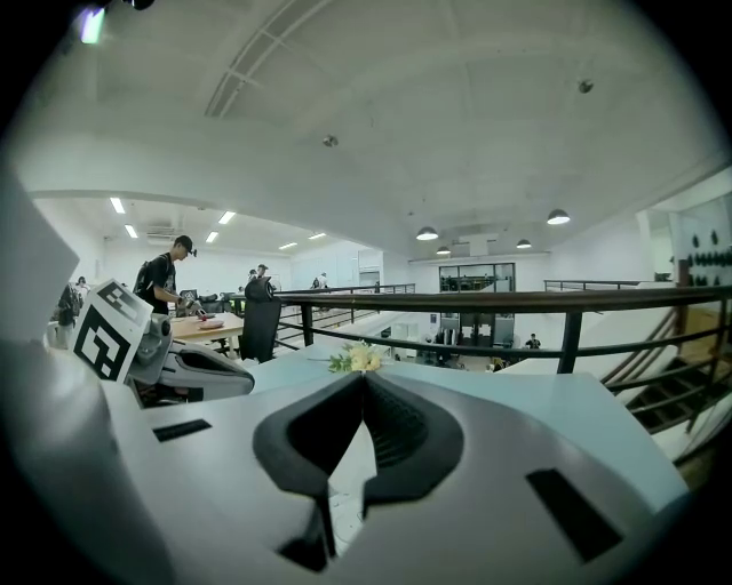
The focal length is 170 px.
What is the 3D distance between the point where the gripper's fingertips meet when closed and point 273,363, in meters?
0.682

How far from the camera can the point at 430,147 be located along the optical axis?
2.429 metres

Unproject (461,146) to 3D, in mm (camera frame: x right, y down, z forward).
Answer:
(1655, -2487, 2303)

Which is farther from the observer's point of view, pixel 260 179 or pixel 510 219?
pixel 510 219

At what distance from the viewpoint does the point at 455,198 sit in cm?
388.7

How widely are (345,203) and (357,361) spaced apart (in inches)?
143.94

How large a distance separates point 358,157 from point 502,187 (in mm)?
3430

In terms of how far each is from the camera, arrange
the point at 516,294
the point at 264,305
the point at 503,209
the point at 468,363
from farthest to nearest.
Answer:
the point at 468,363, the point at 503,209, the point at 264,305, the point at 516,294

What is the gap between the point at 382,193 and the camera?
3819 mm

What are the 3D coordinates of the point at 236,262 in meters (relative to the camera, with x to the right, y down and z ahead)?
(-4.802, -0.947, 5.410)

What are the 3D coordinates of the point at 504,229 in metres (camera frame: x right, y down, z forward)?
(4.668, -2.003, 4.779)

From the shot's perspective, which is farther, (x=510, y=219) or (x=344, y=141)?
(x=510, y=219)

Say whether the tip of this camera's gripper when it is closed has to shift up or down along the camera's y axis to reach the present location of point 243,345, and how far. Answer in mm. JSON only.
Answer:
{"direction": "down", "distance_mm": 402}

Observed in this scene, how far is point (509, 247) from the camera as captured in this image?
4.903 meters

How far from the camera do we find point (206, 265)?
4670 millimetres

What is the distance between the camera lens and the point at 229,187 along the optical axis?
181.9 centimetres

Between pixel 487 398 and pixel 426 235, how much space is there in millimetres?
3847

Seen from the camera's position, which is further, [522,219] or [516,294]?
[522,219]

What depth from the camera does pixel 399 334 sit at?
641.0 cm

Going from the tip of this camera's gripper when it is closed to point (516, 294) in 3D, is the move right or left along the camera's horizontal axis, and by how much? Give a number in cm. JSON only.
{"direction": "right", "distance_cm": 54.0}

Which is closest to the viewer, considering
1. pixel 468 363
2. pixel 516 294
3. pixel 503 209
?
pixel 516 294

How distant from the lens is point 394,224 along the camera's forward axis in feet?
16.736

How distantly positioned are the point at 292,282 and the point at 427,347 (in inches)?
277.64

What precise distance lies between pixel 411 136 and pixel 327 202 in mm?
1933

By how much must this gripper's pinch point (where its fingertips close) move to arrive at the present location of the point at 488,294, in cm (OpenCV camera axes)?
(45.5, -3.0, 45.3)

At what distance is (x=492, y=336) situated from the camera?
5.845 metres

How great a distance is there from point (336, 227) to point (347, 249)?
8.053ft
